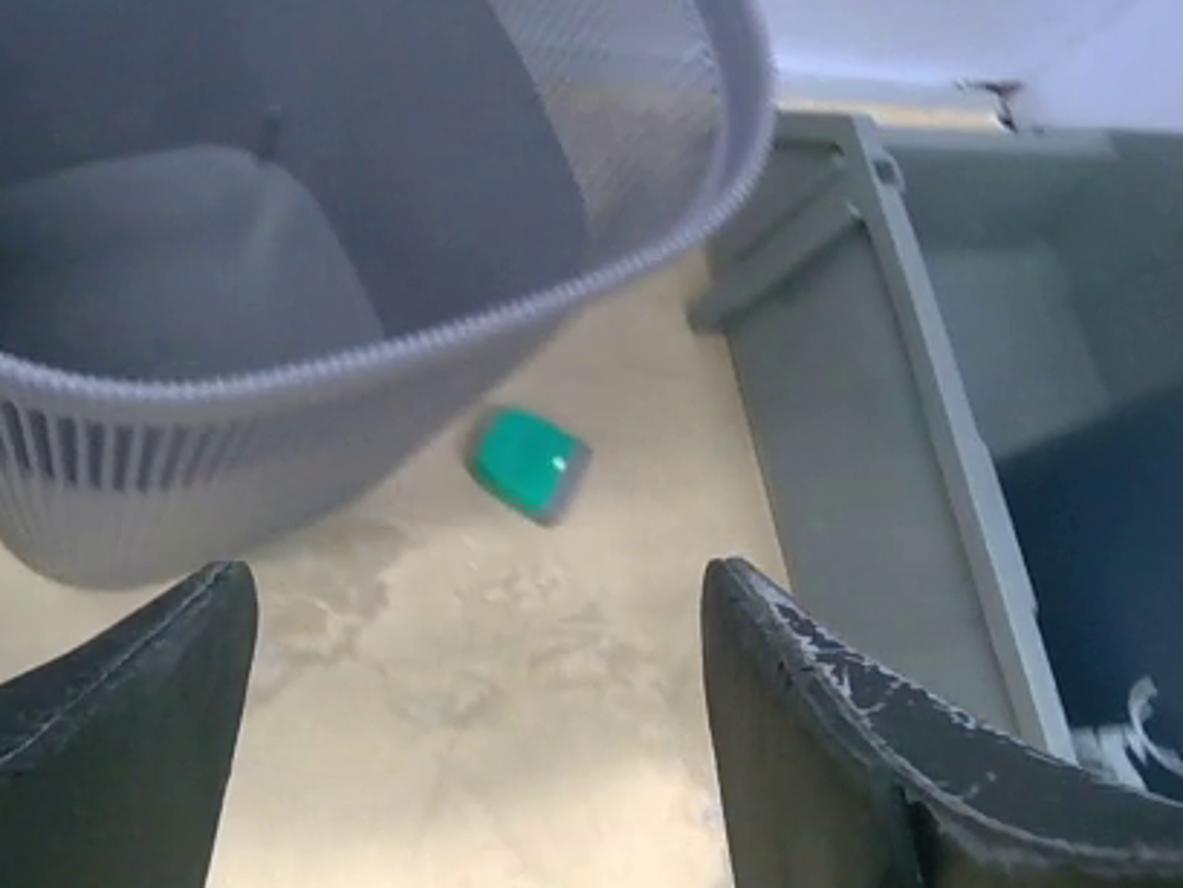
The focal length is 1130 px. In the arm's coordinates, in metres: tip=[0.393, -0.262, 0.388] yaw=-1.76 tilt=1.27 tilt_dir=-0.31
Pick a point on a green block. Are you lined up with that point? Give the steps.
Green block: at (527, 458)
Spot straight below the gripper: (190, 799)
Error right in the picture: about 0.138 m
Error up in the picture: about 0.159 m
Picture right, in the arm's axes = (cos(yaw), sin(yaw)) = (cos(-1.76), sin(-1.76)) = (-0.188, -0.982)
Picture up, in the arm's axes = (-sin(yaw), cos(yaw)) = (0.982, -0.188)
Move = error right * picture right + error up * picture up = 0.138 * (-0.188, -0.982) + 0.159 * (0.982, -0.188) = (0.130, -0.165) m
Target = tip + move = (0.393, -0.262) + (0.130, -0.165) = (0.523, -0.427) m
Distance to move = sqrt(0.130^2 + (-0.165)^2) = 0.210 m
Lined up (within 0.02 m)? 0.210 >= 0.02, so no
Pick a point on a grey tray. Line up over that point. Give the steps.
Grey tray: at (938, 360)
Spot straight below the gripper: (190, 799)
Error right in the picture: about 0.267 m
Error up in the picture: about 0.168 m
Picture right, in the arm's axes = (cos(yaw), sin(yaw)) = (cos(-1.76), sin(-1.76)) = (-0.188, -0.982)
Picture up, in the arm's axes = (-sin(yaw), cos(yaw)) = (0.982, -0.188)
Move = error right * picture right + error up * picture up = 0.267 * (-0.188, -0.982) + 0.168 * (0.982, -0.188) = (0.115, -0.294) m
Target = tip + move = (0.393, -0.262) + (0.115, -0.294) = (0.508, -0.556) m
Distance to move = sqrt(0.115^2 + (-0.294)^2) = 0.316 m
Lined up already (within 0.02 m)? 0.316 >= 0.02, so no
